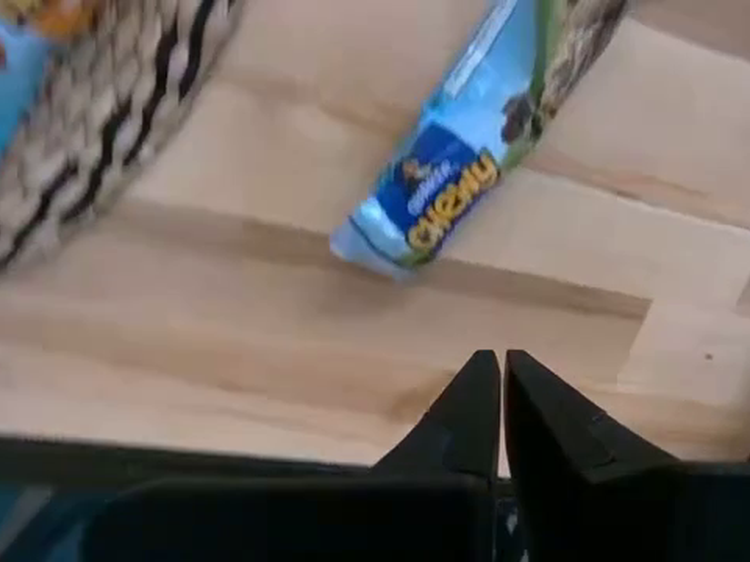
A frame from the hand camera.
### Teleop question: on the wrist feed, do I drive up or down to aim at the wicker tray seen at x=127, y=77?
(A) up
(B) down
(A) up

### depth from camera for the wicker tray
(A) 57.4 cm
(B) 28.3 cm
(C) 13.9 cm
(C) 13.9 cm

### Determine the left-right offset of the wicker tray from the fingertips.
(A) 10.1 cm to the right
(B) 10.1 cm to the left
(B) 10.1 cm to the left

